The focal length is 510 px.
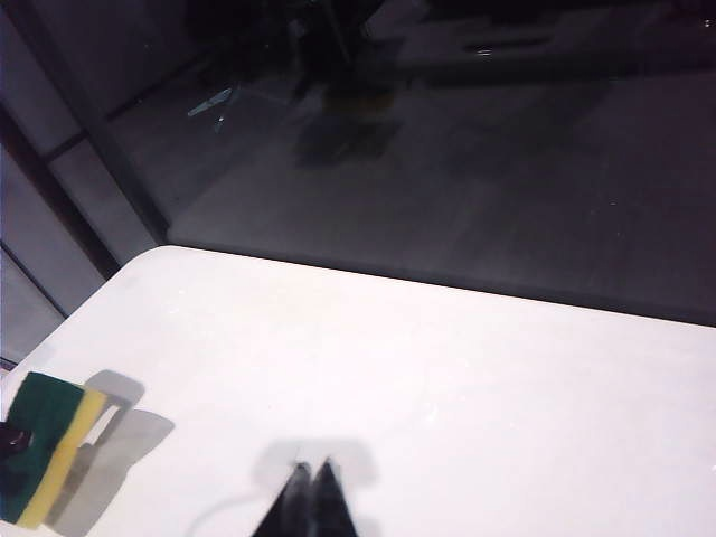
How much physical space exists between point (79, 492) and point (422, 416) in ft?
0.96

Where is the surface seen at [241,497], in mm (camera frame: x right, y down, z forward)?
(-94, 175, 389)

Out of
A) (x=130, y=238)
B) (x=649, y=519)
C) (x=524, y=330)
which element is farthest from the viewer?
(x=130, y=238)

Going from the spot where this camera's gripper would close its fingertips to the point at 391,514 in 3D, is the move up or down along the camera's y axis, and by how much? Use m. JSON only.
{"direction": "down", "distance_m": 0.133}

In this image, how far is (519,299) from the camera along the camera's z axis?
47.4 cm

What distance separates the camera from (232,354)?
1.664 ft

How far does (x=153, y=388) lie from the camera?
1.635ft

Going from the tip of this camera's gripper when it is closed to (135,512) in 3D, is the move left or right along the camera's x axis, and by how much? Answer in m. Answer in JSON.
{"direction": "left", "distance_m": 0.170}

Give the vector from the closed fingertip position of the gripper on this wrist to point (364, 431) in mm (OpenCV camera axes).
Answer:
(9, 94, 310)

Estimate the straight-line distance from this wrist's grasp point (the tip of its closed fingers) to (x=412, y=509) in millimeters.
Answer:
288

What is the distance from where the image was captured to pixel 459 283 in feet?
1.70

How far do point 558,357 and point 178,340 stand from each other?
379 mm

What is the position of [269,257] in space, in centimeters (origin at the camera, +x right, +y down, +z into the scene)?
(-12.2, -1.1, 64.8)

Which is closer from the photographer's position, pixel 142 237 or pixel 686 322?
pixel 686 322

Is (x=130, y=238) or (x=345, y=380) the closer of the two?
(x=345, y=380)

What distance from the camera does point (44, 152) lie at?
2.051 ft

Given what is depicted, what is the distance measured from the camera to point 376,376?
1.455 feet

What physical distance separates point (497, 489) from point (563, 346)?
0.14 metres

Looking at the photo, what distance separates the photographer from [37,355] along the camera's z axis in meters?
0.58

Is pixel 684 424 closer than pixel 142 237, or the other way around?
pixel 684 424

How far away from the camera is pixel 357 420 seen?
41.4 centimetres

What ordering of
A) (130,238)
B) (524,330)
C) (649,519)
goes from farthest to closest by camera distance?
(130,238), (524,330), (649,519)

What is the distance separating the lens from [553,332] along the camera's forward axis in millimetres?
435

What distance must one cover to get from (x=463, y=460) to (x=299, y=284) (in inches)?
10.72

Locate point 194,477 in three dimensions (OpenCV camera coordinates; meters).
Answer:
(-0.137, 0.169, 0.412)

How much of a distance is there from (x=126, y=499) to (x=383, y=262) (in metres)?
0.32

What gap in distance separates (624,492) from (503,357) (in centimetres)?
13.2
